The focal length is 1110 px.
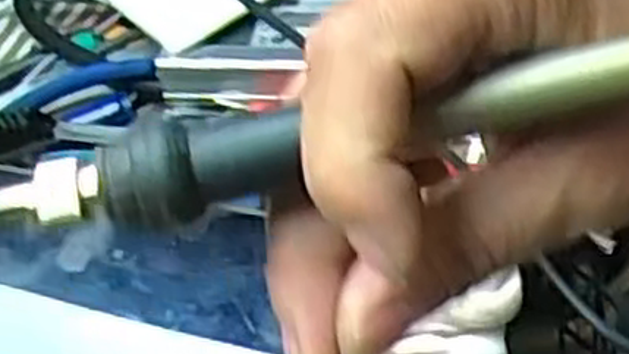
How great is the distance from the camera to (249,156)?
0.718 ft

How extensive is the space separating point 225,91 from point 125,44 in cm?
7.7

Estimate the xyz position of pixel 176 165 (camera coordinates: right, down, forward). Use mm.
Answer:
(-26, -2, 214)

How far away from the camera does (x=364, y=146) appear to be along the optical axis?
0.20 meters

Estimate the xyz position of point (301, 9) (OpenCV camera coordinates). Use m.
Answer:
(-0.006, -0.075, 0.499)

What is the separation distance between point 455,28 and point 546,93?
2.7cm

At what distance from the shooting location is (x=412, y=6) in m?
0.20

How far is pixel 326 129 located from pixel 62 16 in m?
0.41

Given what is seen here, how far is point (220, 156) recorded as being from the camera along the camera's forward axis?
0.717ft

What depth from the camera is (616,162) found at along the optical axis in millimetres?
231

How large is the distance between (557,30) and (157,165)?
0.270 ft

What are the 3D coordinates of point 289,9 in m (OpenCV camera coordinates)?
(-0.011, -0.075, 0.501)

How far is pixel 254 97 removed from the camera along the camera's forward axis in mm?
484

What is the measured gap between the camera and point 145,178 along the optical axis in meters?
0.21

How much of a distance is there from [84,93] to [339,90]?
344 mm

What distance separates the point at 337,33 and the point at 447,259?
55mm

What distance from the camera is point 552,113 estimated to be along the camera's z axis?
0.22 m

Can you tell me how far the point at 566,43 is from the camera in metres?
0.22
